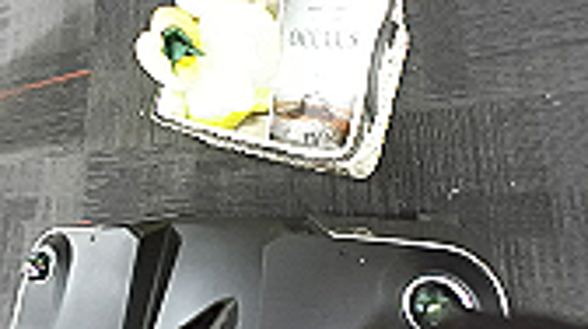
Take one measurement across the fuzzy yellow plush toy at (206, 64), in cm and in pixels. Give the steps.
Physical size ≈ 21.8 cm
Edge pixels: (141, 64), (274, 64)
Size in pixels = 274 - 141 = 133 px
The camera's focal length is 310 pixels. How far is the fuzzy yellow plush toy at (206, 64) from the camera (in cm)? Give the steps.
Depth = focal length * physical size / size in pixels = 310 * 21.8 / 133 = 50.8 cm
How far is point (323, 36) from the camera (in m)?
0.515
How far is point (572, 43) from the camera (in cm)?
48.4
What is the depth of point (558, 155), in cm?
47.3
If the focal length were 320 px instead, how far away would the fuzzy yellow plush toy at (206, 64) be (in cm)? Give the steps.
Depth = focal length * physical size / size in pixels = 320 * 21.8 / 133 = 52.5 cm
